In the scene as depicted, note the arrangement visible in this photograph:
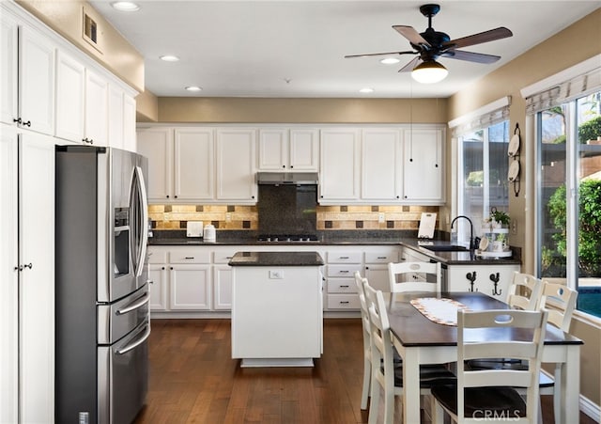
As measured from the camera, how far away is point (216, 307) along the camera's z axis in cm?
612

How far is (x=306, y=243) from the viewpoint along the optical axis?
616cm

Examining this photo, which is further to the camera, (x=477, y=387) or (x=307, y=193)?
(x=307, y=193)

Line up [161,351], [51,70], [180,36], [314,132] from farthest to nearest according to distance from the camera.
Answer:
[314,132] → [161,351] → [180,36] → [51,70]

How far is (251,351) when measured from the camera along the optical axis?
4309 mm

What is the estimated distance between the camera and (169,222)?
6742 mm

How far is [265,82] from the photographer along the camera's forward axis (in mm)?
5566

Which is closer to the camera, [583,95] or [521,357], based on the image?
[521,357]

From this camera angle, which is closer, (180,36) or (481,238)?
(180,36)

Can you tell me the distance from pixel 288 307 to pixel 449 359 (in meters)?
2.03

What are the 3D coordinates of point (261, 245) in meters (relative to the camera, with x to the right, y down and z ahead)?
(-0.46, 0.40, 6.15)

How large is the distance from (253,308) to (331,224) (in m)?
2.74

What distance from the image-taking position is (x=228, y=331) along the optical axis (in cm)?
564

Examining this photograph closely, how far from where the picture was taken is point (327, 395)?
3.76 metres

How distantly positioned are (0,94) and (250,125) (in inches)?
166

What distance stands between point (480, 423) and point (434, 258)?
8.73ft

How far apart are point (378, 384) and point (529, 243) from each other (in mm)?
2087

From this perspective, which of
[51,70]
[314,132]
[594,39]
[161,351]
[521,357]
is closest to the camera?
[521,357]

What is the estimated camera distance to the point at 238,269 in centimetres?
427

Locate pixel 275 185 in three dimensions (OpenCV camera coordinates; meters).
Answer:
(-0.32, -0.34, 6.70)

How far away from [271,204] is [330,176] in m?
0.85

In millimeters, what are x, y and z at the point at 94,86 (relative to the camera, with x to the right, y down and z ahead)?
(-1407, -852, 3561)

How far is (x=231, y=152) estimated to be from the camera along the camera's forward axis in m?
6.43
